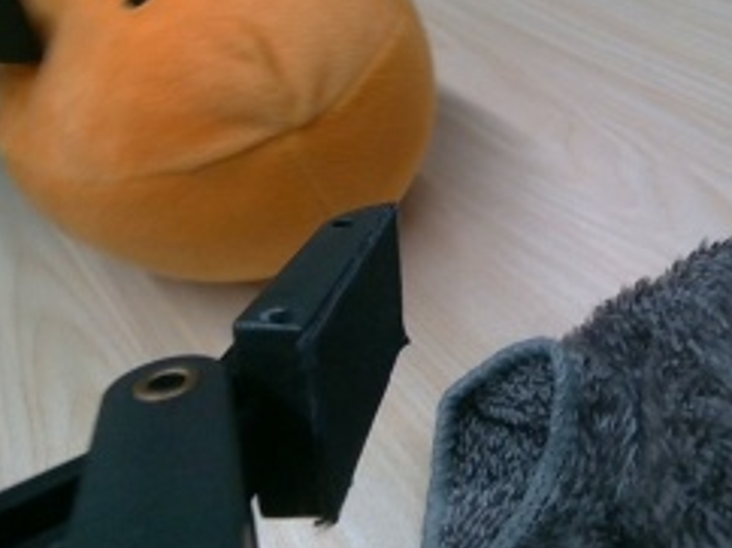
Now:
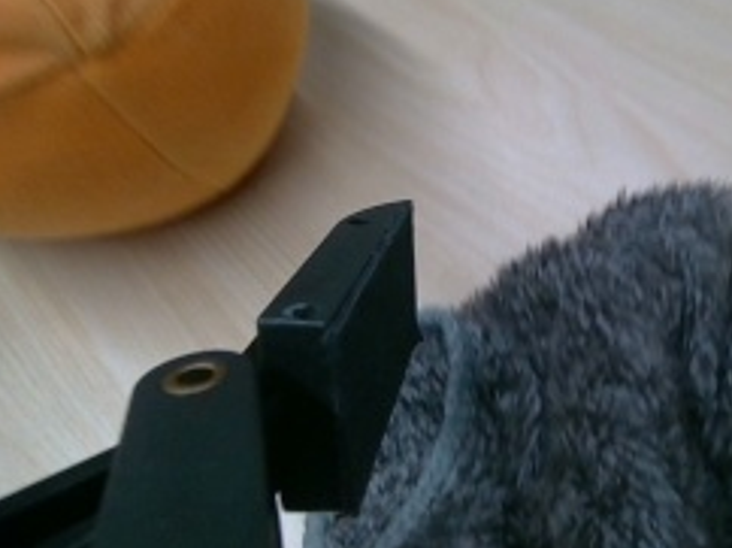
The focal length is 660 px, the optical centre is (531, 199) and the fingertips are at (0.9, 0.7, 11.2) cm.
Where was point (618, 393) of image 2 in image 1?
[712, 402]
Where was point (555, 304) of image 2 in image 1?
[648, 334]
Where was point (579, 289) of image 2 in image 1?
[670, 319]
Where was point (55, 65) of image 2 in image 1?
[269, 136]
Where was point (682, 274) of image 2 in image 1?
out of view
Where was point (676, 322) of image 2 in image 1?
out of view
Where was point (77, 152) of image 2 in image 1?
[268, 206]
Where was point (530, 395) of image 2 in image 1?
[627, 417]
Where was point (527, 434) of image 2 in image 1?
[624, 453]
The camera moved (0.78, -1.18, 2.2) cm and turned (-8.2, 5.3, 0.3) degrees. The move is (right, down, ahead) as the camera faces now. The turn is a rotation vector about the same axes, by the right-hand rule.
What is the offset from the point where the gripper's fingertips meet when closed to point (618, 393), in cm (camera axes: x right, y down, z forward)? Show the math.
Match in image 1: (712, 402)
Lens distortion: small
Without the rotation = (712, 402) rotated by (8.2, -5.3, -0.3) degrees = (644, 299)
Disparity in y = 299 − 393 = -94 px
Pixels from centre = 299 − 199 = 100 px
Depth = (focal length × move down − pixels from centre × move ahead) ÷ disparity = (660 × (-1.18) − 100 × 2.2) ÷ (-94) = (-778.8 − 220) ÷ (-94) = -998.8 ÷ (-94) = 10.6 cm
Right of the camera = (x − centre x) × depth ÷ focal length = (618 − 531) × 10.6 ÷ 660 = 1.4 cm
Down from the camera = (y − centre y) × depth ÷ focal length = (393 − 199) × 10.6 ÷ 660 = 3.1 cm
Offset = (right, down, depth) − fingertips = (1.4, 3.1, 10.6) − (0.9, 0.7, 11.2) = (0.5, 2.4, -0.6) cm
Would closing now pinch that exact spot? no
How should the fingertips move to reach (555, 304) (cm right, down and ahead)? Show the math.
Match in image 1: (648, 334)
Lens distortion: small
Without the rotation = (648, 334) rotated by (8.2, -5.3, -0.3) degrees = (585, 236)
Disparity in y = 236 − 304 = -68 px
Pixels from centre = 236 − 199 = 37 px
Depth = (focal length × move down − pixels from centre × move ahead) ÷ disparity = (660 × (-1.18) − 37 × 2.2) ÷ (-68) = (-778.8 − 81.4) ÷ (-68) = -860.2 ÷ (-68) = 12.7 cm
Right of the camera = (x − centre x) × depth ÷ focal length = (555 − 531) × 12.7 ÷ 660 = 0.5 cm
Down from the camera = (y − centre y) × depth ÷ focal length = (304 − 199) × 12.7 ÷ 660 = 2.0 cm
Offset = (right, down, depth) − fingertips = (0.5, 2.0, 12.7) − (0.9, 0.7, 11.2) = (-0.4, 1.3, 1.5) cm
Would closing now pinch that exact spot? maybe
